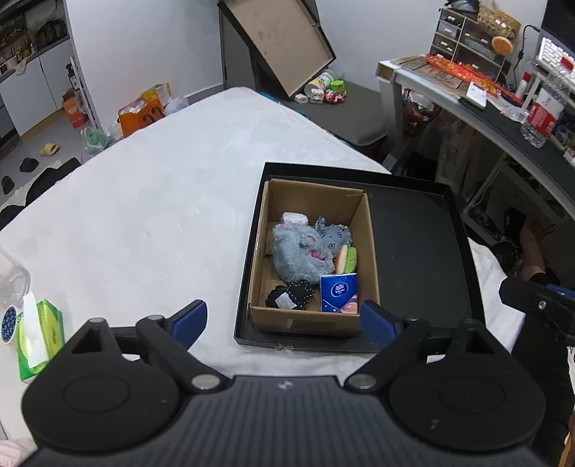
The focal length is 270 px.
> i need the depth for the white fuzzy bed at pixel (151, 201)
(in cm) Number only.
47.0
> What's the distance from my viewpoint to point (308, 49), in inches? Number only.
29.6
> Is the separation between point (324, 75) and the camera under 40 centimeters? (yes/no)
no
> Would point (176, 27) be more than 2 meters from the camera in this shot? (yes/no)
no
